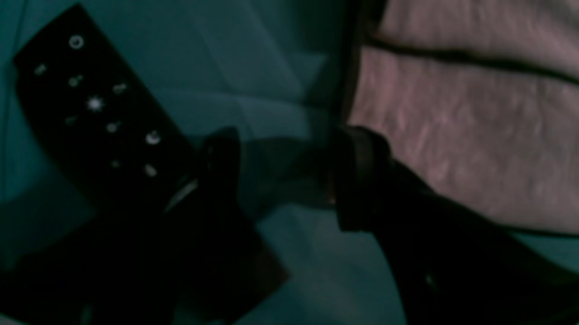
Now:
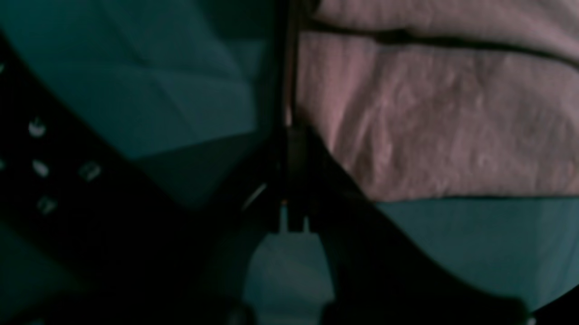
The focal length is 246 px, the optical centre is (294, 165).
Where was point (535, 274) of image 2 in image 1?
out of view
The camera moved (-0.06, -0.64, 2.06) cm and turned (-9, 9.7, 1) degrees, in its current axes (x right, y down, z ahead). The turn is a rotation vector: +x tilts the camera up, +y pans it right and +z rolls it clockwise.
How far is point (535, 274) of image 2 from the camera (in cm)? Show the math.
Same point in image 1: out of view, so can't triangulate
Depth ≈ 19.4 cm
